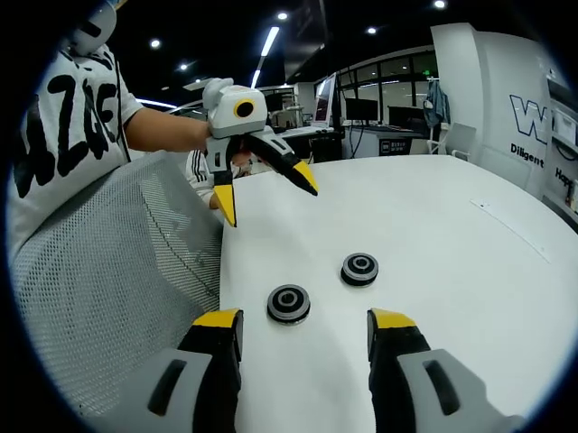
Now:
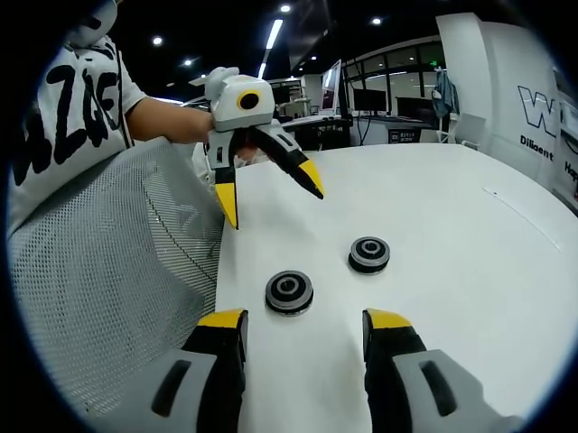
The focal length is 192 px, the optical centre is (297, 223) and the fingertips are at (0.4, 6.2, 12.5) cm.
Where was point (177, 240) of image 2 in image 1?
[179, 254]
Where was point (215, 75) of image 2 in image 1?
[212, 86]
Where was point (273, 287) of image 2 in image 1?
[274, 299]
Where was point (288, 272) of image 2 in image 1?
[288, 286]
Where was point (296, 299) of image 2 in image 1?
[295, 311]
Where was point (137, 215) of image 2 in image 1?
[141, 230]
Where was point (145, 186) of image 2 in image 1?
[147, 200]
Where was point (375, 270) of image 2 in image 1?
[365, 283]
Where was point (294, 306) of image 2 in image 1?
[293, 317]
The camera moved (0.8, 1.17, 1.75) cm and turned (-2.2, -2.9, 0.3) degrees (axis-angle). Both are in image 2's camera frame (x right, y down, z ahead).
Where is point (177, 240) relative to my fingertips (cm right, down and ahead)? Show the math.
Same point in image 1: (179, 254)
Lens distortion: large, but it has little effect on this depth
With the camera's turn undone = (179, 254) rotated by (2.2, 2.9, -0.3) degrees = (193, 246)
Shift in x = 193 - 177 = 16 px
Pixels from centre = 193 - 297 = -104 px
Depth = (focal length · move right - pixels from centre · move ahead) / shift = (192 · 0.8 - (-104) · 1.75) / 16 = (153.6 - (-182)) / 16 = 335.6 / 16 = 21.0 cm
Right of the camera ≈ -15.3 cm
Down from the camera ≈ 2.2 cm
From the fingertips = (right, down, depth) - fingertips = (-15.3, 2.2, 21.0) - (0.4, 6.2, 12.5) = (-15.7, -4.0, 8.5) cm
Between the fingers? no
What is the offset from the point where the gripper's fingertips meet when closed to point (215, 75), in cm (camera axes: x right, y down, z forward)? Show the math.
Same point in image 1: (212, 86)
Lens distortion: too large to triangulate
Depth ≈ 16.2 cm
Right of the camera ≈ -9.7 cm
Down from the camera ≈ -17.6 cm
From the fingertips = (right, down, depth) - fingertips = (-9.7, -17.6, 16.2) - (0.4, 6.2, 12.5) = (-10.1, -23.8, 3.7) cm
Between the fingers? no
